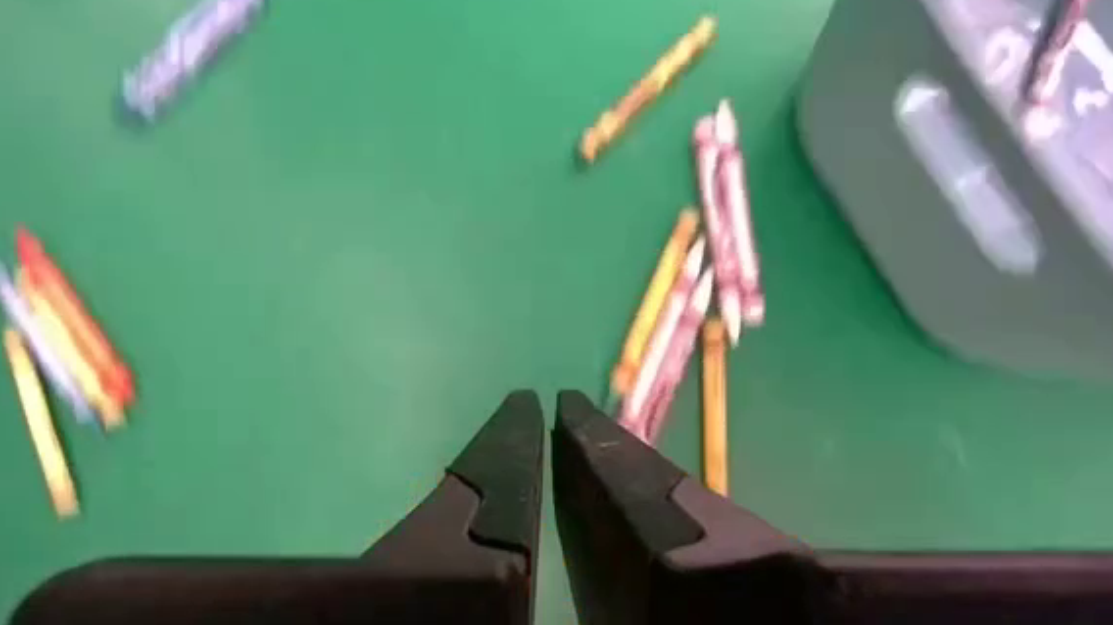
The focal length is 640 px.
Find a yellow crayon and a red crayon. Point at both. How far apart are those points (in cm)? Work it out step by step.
Yellow crayon: pixel (692, 42), depth ≈ 27.5 cm
Red crayon: pixel (44, 275), depth ≈ 28.3 cm
Gap across the image ≈ 30.4 cm
Depth gap = 28.3 - 27.5 = 0.8 cm
Straight-line distance = sqrt(gap across the image^2 + depth gap^2) = sqrt(30.4^2 + 0.8^2) = 30.4 cm
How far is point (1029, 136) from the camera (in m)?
0.15
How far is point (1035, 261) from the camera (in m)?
0.17
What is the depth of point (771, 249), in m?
0.27
